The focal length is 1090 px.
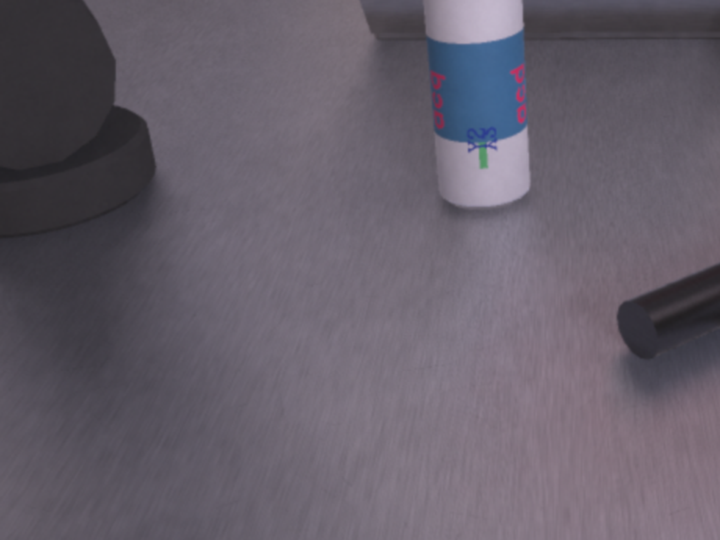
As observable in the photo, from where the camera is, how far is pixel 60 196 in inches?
25.31

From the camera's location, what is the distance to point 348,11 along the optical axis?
3.354ft

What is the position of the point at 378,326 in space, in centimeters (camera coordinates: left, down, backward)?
(-0.9, 2.7, -51.9)

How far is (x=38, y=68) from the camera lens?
620mm

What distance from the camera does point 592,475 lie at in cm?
40.9

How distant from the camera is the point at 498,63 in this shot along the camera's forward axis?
22.56 inches

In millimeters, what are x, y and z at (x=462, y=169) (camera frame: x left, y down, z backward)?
(-57, -56, -604)

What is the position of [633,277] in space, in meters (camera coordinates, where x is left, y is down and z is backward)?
(-0.135, 0.004, -0.532)

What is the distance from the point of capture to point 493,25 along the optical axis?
0.563 meters

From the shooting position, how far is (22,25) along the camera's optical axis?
0.607 meters

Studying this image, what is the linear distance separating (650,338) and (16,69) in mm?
380

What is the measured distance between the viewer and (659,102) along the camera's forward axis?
2.410 ft

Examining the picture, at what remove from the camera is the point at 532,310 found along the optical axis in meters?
0.516
